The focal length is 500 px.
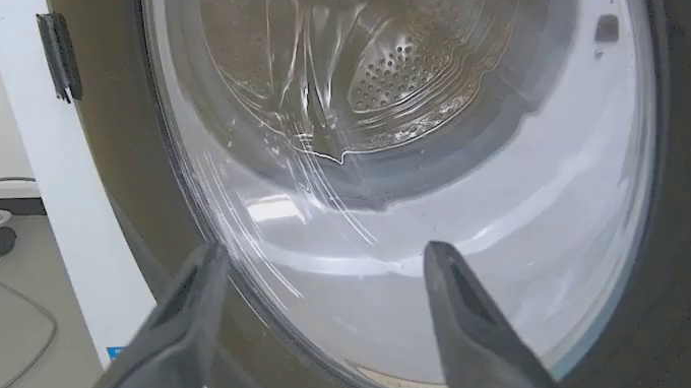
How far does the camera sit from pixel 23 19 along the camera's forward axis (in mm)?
372

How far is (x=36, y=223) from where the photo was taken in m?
1.030

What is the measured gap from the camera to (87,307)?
0.520 m

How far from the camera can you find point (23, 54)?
0.384m

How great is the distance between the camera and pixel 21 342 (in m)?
0.741

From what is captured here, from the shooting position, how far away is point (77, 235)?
47.3 cm

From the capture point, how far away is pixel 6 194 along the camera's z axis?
100.4 cm

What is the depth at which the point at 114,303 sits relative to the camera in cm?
51.8

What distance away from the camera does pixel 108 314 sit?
0.525 metres
